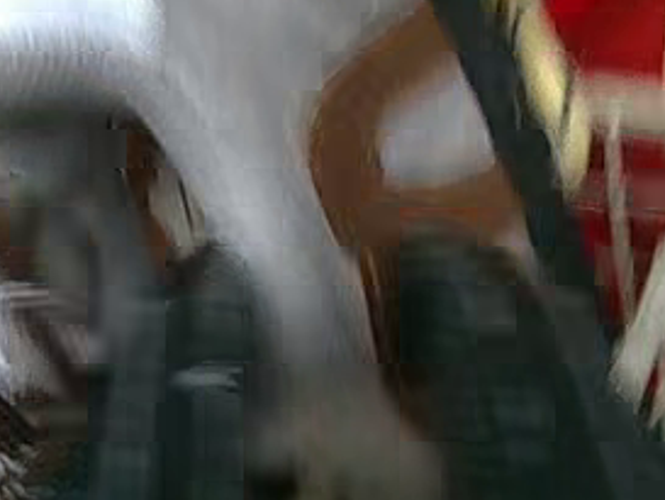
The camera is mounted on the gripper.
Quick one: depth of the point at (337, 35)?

104 mm

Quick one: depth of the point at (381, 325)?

101 mm

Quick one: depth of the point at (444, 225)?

107 mm

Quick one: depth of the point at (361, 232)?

101 mm

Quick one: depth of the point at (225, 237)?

92 mm

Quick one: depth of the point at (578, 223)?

120 mm

